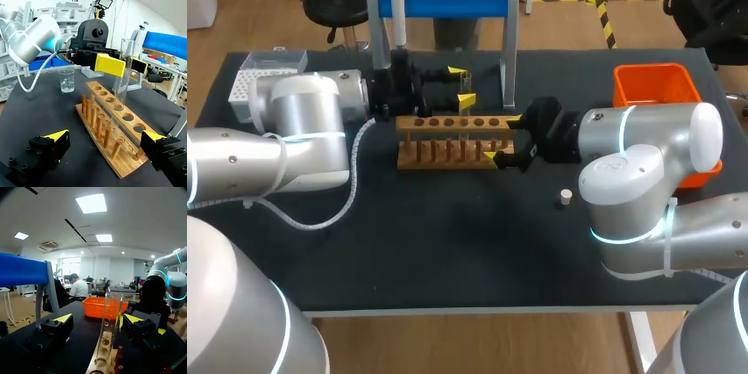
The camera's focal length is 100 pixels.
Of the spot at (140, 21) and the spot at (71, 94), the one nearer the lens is the spot at (71, 94).
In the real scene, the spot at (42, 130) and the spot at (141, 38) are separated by 405 millimeters, point to point.
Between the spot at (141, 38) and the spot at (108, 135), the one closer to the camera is the spot at (108, 135).
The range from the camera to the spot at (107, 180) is 132 millimeters.
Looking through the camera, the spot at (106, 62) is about 134 millimeters away.
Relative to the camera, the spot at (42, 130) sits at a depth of 234 millimeters.
